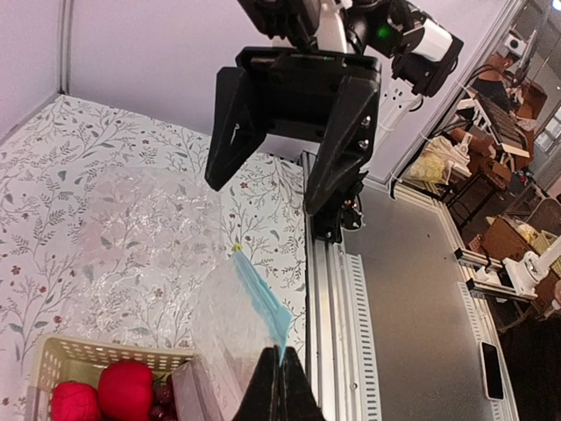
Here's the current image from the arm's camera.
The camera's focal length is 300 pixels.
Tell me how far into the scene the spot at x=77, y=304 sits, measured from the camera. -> 34.4 centimetres
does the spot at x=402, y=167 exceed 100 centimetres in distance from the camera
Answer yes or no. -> no
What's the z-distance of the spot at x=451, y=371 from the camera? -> 48.6 centimetres
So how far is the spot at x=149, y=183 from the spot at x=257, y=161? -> 27.5 centimetres
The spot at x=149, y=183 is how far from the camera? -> 55.0 centimetres
